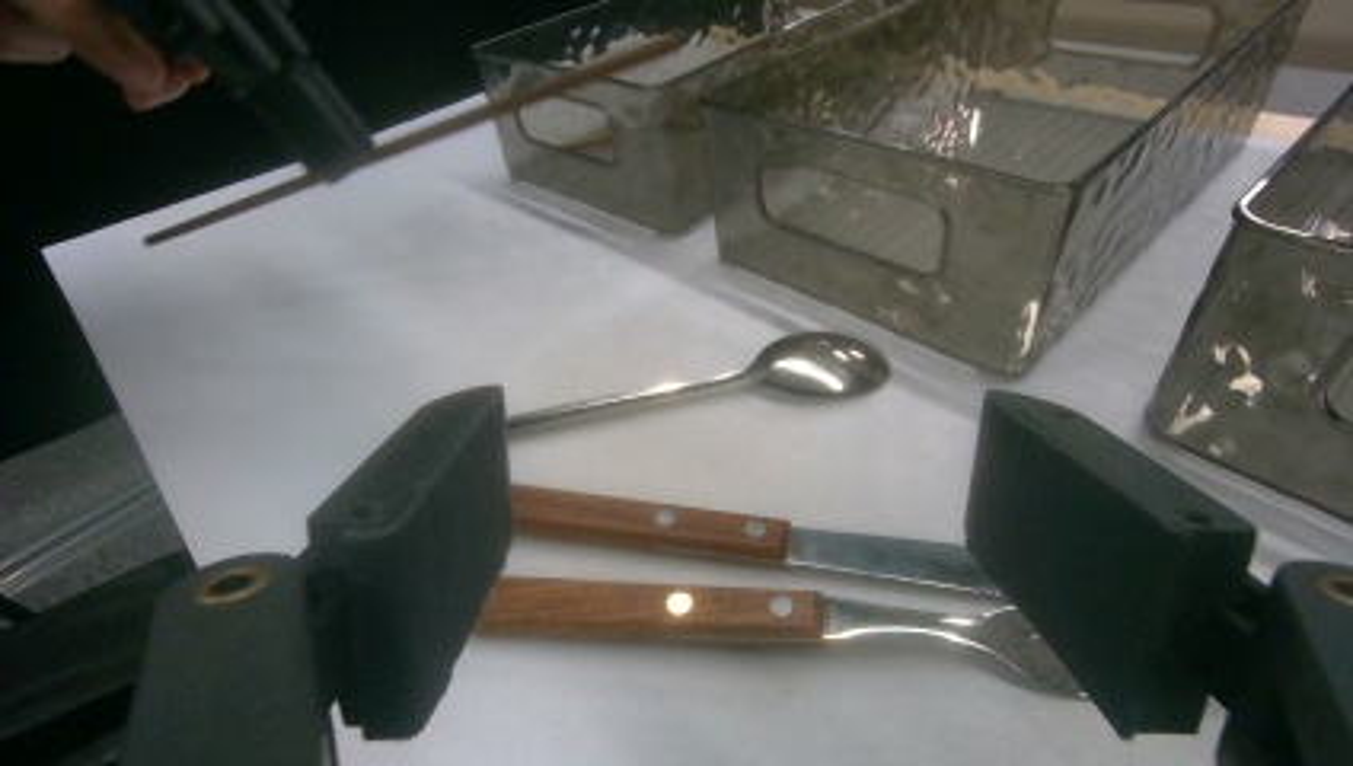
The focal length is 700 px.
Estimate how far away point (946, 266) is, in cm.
24.1
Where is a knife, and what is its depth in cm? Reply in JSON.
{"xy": [556, 515], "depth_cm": 21.5}
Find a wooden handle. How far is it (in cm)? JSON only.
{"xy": [534, 608], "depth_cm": 19.0}
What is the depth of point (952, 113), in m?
0.43
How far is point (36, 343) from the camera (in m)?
1.06
